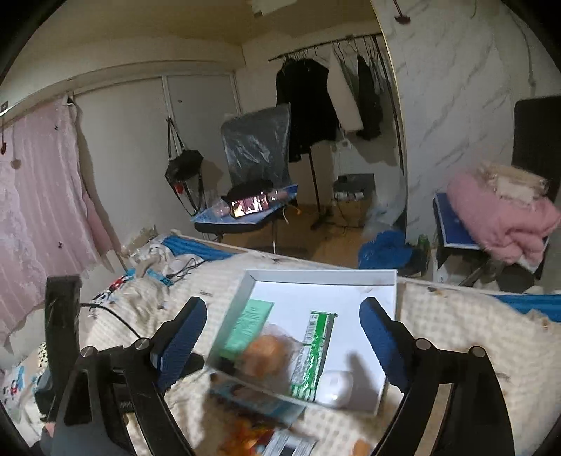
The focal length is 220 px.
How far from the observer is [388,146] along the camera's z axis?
52.89 inches

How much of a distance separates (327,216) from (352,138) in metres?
0.685

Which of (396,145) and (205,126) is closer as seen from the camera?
(396,145)

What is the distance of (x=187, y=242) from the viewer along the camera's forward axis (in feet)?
3.125

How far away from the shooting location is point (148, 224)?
1341mm

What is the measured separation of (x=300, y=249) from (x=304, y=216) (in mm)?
488

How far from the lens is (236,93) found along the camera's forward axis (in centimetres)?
176.4

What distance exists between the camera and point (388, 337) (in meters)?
0.075

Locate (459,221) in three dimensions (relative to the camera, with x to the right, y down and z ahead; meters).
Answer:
(0.568, -0.061, 0.523)

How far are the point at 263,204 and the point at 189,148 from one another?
106.1 centimetres

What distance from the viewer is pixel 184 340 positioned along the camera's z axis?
82mm

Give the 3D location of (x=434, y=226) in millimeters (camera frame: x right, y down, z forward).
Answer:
(860, -76, 1007)

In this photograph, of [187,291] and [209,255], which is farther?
[209,255]

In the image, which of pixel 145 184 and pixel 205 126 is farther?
pixel 205 126

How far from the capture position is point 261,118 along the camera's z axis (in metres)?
1.070

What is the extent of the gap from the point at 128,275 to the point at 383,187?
70.78 inches

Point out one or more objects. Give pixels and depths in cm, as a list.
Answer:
- tray (323, 277): 32.7 cm

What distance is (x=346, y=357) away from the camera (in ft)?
0.794
